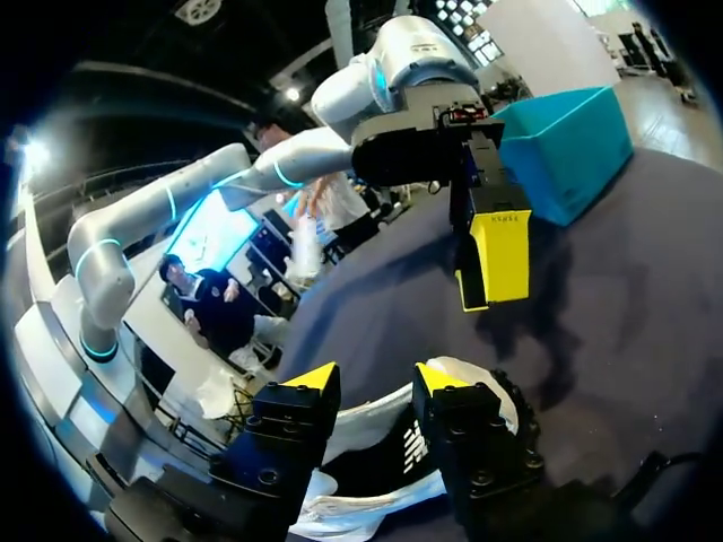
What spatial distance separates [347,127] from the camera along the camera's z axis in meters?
0.255

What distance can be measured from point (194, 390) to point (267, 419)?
10.495ft

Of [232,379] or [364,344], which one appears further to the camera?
[232,379]

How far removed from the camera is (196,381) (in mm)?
2092

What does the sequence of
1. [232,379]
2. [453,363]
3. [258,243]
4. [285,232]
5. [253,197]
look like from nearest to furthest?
[453,363]
[253,197]
[232,379]
[258,243]
[285,232]

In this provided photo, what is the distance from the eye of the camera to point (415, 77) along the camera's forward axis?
0.520ft

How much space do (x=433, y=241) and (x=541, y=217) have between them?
246 mm

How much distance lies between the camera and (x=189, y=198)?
1.203ft

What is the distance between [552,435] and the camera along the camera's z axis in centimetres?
11.8

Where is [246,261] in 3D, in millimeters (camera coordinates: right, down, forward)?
(-2244, -280, 3645)

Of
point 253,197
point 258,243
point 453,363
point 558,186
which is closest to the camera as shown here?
point 453,363

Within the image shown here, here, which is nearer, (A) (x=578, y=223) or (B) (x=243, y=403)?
(A) (x=578, y=223)

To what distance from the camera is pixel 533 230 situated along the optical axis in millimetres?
302

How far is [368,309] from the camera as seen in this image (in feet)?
1.547

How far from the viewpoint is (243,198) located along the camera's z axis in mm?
452

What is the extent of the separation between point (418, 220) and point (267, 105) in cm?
683.9

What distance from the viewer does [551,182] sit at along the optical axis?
0.229m

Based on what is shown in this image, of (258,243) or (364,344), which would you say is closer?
(364,344)

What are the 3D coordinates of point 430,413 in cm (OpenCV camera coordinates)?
(2.1, 5.2, 7.9)

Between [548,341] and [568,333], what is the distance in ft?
0.076

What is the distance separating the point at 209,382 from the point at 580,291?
112.78 inches

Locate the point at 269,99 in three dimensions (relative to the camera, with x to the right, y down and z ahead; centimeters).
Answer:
(-294.5, -484.2, 463.3)

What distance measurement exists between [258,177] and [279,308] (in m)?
3.358
